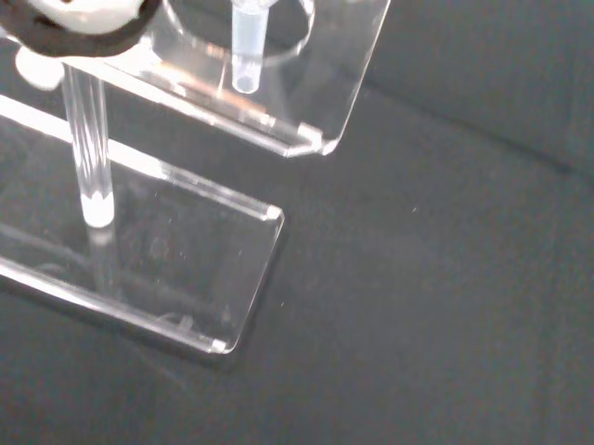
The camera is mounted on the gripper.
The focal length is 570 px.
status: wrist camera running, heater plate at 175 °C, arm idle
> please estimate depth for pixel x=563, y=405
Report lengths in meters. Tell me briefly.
Roughly 0.354 m.
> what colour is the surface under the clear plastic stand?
dark grey
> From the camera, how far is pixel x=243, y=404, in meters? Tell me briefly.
Somewhere near 0.305 m.
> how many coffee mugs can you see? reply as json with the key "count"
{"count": 0}
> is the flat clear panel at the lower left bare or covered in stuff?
mostly bare
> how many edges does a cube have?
12 edges
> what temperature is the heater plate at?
175 °C
